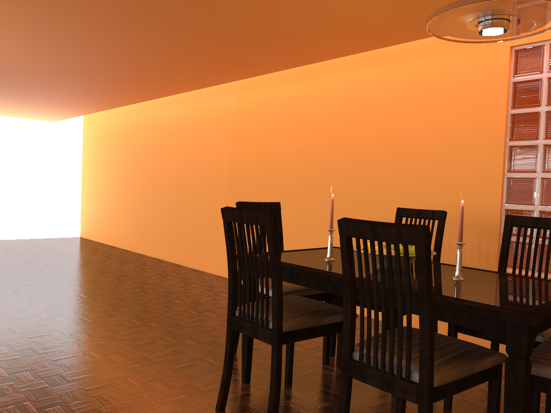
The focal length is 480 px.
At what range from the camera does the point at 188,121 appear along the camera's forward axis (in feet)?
16.7

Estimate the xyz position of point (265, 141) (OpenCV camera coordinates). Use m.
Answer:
(-0.09, -0.57, 4.17)

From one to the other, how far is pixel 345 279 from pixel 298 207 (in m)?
2.46

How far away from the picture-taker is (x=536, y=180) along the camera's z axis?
2.55 meters

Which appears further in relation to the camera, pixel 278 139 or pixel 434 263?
pixel 278 139

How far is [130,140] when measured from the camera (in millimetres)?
6103

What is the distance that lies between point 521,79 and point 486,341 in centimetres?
148

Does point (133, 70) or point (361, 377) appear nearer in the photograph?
point (361, 377)

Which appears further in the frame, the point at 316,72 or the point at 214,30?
the point at 316,72

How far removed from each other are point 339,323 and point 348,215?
5.57 feet

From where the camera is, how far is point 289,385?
2.13m

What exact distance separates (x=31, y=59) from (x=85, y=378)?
236 cm

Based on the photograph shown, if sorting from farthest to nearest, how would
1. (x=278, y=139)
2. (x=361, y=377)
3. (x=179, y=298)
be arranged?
(x=278, y=139)
(x=179, y=298)
(x=361, y=377)

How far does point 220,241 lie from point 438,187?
233cm

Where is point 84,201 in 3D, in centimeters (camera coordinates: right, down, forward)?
(-291, -8, 725)

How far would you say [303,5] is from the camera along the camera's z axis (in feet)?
7.13

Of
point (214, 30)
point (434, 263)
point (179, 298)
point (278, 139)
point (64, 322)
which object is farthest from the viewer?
point (278, 139)

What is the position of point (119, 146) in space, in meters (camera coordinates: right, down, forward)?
(-2.08, -0.81, 6.35)

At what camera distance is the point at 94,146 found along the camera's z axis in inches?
274

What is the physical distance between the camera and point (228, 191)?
4.55 metres

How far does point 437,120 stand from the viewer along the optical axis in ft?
9.73

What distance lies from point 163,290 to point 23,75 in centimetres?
210

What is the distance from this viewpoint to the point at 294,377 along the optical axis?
2227 millimetres
